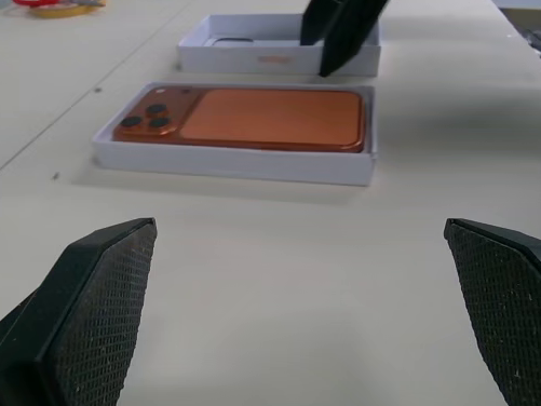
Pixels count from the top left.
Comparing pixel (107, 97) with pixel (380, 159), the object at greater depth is pixel (107, 97).
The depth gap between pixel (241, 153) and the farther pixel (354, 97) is 0.040 meters.
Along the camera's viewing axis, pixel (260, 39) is 0.443 meters out.
